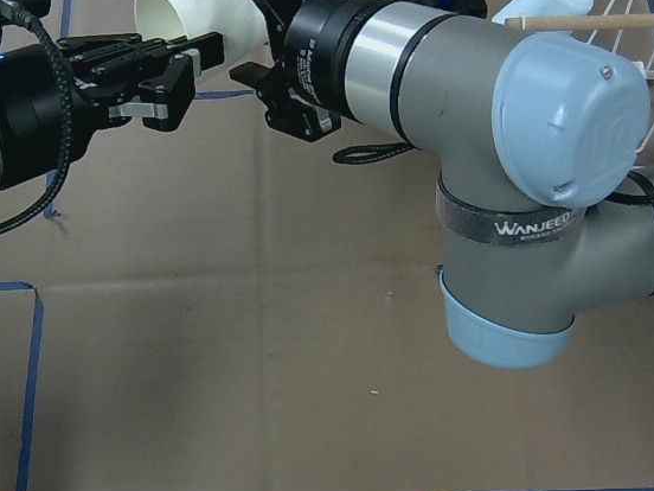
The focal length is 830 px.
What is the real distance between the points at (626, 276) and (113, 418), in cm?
52.4
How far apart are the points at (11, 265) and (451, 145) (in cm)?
60.4
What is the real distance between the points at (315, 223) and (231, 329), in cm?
15.1
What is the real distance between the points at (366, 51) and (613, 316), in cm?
51.3
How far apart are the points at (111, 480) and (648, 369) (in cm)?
54.3
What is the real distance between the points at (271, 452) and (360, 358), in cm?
13.3
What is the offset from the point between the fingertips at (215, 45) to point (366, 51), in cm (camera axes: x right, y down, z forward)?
8.9, 3.8, -11.7
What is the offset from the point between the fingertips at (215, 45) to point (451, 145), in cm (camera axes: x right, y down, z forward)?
12.8, 9.6, -15.2
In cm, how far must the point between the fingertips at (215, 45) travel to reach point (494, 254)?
25.5
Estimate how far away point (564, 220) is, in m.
0.43
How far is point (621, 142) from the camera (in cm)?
39.4
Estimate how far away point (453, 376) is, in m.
0.83
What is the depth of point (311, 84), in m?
0.51
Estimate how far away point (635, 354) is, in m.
0.83
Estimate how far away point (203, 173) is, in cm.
94.1
